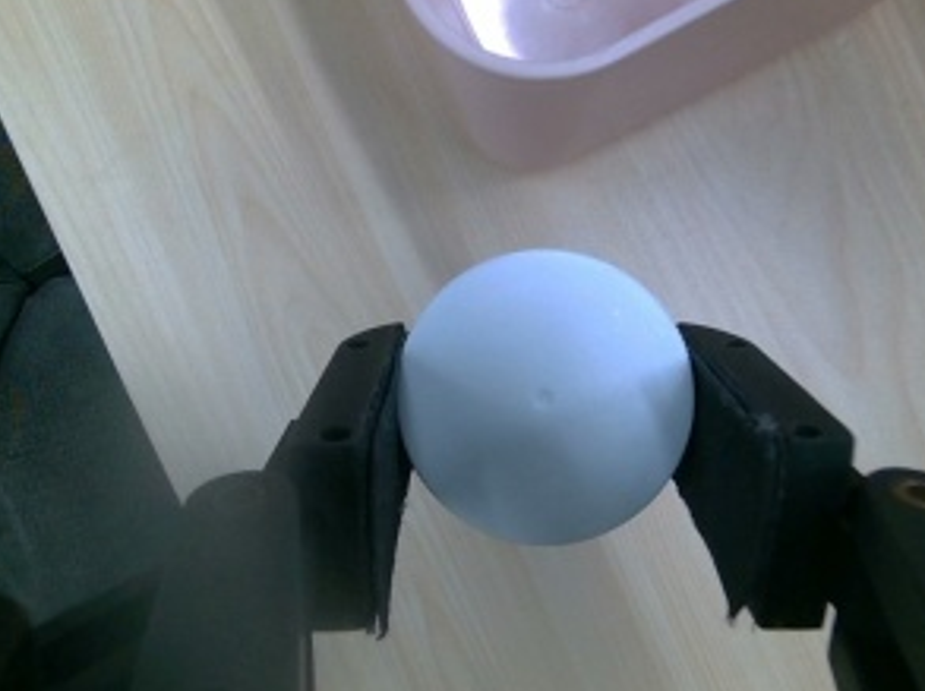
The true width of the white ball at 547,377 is 1.5 in.
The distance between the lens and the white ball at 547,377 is 3.5 in.
